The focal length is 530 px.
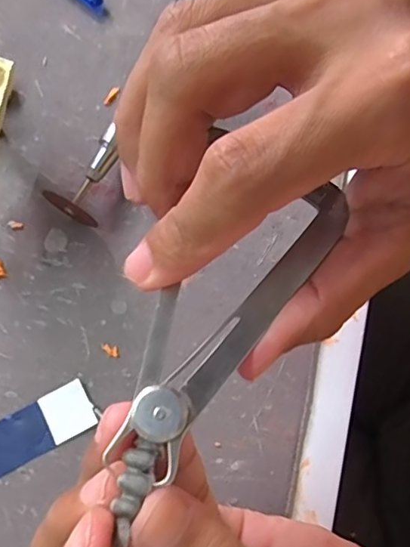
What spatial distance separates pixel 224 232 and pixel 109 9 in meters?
0.217

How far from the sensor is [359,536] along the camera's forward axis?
42.9 centimetres

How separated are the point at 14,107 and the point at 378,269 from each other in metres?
0.209

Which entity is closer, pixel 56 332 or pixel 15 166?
pixel 56 332

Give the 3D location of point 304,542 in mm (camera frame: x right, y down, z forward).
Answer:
(36, 94, 178)

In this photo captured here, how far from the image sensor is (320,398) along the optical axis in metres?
0.221

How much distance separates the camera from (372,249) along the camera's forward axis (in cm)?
14.5

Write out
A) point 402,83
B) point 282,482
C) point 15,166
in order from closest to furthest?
point 402,83, point 282,482, point 15,166

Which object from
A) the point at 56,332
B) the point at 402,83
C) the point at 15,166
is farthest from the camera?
the point at 15,166

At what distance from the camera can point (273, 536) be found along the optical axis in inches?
7.00

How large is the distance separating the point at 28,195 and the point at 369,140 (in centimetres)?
18.9

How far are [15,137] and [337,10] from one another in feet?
0.639

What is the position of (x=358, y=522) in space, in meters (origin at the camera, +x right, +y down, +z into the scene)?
(0.133, 0.214, 0.430)

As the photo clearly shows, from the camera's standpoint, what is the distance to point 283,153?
0.113 metres

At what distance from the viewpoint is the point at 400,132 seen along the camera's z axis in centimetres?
11.6

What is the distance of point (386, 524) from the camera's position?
0.424 metres

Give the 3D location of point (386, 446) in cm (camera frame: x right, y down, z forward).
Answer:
(16.9, 16.0, 46.4)

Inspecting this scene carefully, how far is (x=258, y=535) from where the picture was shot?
0.177 metres

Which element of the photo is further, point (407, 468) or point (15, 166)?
point (407, 468)

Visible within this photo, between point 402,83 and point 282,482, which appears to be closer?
point 402,83

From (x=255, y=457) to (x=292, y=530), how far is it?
0.124 ft

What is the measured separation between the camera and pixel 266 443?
0.708 feet

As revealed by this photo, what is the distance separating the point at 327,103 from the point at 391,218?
44 mm
